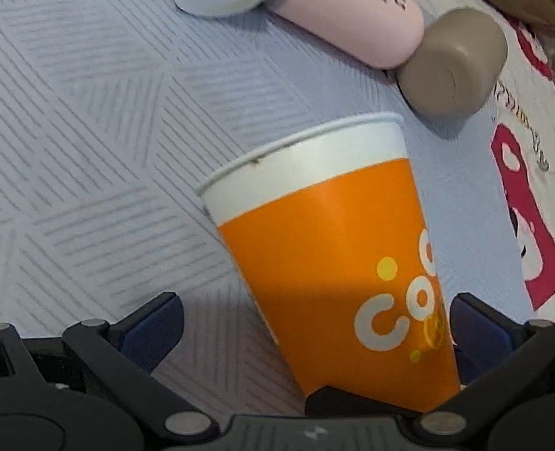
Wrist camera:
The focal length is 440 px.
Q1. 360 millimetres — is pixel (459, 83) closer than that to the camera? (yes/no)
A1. Yes.

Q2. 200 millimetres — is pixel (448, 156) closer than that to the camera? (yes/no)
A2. No.

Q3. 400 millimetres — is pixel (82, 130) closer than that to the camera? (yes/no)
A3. Yes.

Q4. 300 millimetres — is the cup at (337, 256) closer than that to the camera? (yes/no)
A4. Yes.

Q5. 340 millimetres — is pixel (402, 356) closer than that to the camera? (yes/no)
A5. Yes.

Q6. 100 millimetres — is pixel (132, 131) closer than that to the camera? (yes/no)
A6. No.

